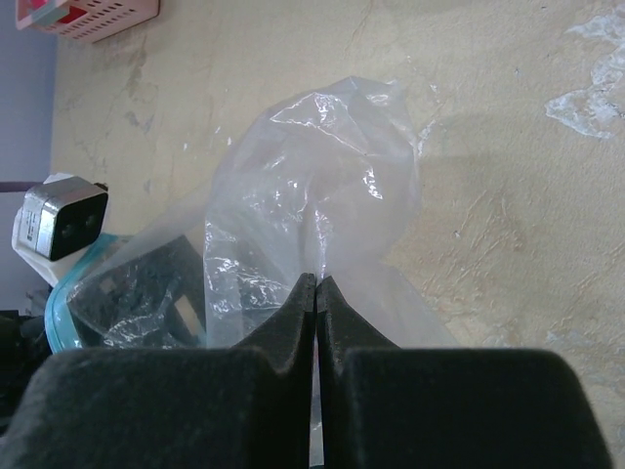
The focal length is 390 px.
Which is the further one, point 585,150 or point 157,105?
point 157,105

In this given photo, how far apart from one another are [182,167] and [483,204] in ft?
0.995

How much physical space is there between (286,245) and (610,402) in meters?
0.172

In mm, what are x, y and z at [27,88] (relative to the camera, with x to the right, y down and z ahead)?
(-483, -251, 628)

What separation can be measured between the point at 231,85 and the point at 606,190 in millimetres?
297

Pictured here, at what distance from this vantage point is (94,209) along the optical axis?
0.244 m

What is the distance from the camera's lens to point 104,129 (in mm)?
514

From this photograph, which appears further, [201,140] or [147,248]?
[201,140]

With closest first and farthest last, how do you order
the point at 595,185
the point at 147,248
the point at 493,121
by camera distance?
the point at 595,185, the point at 493,121, the point at 147,248

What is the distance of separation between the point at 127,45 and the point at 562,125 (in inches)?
19.52

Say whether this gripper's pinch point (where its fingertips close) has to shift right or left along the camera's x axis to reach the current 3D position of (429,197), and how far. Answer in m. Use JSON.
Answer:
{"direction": "right", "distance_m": 0.068}

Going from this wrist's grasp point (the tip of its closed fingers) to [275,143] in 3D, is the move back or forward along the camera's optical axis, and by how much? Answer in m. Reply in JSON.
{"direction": "forward", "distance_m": 0.063}

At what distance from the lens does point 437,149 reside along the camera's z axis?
0.229 meters

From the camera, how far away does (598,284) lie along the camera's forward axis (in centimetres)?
18.0

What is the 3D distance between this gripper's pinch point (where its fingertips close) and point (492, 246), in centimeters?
11.4

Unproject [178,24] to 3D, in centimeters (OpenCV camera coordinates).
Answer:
(-14.9, -22.8, 40.2)

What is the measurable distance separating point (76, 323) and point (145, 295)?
0.045 metres

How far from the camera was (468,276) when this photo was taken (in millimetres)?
218

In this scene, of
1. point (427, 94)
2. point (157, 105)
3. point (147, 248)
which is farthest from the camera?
point (157, 105)

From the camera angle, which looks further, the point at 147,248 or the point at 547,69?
the point at 147,248

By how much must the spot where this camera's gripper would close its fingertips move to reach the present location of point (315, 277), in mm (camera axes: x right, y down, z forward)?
(0, -2, -11)

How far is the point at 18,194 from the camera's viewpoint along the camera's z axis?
64.1 cm

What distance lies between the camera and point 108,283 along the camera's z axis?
0.783 ft

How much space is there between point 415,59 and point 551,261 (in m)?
0.143

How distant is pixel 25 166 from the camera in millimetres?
641

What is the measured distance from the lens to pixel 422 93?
0.769 ft

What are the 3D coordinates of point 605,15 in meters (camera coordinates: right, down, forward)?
(0.135, -0.105, 0.178)
